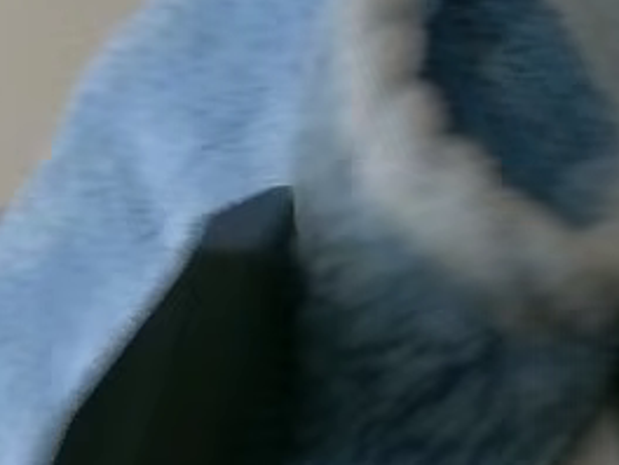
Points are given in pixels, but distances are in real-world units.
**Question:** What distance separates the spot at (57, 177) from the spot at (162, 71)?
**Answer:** roughly 3.6 centimeters

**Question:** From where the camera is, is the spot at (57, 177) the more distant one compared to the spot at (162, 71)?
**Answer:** yes

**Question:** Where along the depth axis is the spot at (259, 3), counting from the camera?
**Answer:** roughly 11.7 centimeters

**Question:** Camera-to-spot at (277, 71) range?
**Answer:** roughly 11.6 centimeters

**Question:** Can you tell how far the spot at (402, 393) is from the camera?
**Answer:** roughly 7.9 centimeters

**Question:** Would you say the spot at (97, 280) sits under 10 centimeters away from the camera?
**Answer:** no

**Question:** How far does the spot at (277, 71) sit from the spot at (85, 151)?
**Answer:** roughly 4.6 centimeters

